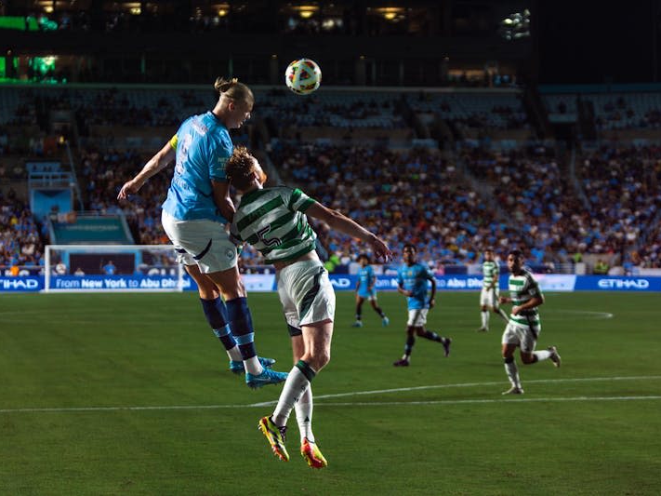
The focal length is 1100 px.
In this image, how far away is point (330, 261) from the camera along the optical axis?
56189 mm

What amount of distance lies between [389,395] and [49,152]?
4963 cm

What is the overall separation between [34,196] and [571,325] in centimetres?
3472

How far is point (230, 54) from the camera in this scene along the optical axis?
78076 millimetres

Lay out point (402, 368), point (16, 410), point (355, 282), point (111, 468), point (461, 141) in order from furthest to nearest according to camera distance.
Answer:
point (461, 141)
point (355, 282)
point (402, 368)
point (16, 410)
point (111, 468)

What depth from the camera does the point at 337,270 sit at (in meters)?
57.3

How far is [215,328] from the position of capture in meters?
9.89

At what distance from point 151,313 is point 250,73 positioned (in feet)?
137

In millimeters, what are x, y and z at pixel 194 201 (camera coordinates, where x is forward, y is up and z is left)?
(9180, 387, 1129)

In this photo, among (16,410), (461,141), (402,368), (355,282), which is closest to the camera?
(16,410)

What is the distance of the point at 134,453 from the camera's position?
1295 centimetres

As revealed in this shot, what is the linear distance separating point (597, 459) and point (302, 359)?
509 cm

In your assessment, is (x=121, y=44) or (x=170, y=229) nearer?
(x=170, y=229)

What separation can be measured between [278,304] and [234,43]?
123 feet

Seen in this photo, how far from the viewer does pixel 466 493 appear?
10.8 m

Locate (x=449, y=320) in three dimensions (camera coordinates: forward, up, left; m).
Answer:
(37.40, -2.45, -4.03)

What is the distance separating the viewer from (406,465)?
1226 centimetres

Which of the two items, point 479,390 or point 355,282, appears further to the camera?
point 355,282

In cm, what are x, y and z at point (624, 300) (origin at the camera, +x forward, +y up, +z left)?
(4985, -235, -1323)

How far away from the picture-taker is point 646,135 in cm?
7359

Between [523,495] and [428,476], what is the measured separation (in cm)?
125

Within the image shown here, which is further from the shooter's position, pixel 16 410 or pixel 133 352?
pixel 133 352

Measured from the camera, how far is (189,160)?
9.12m
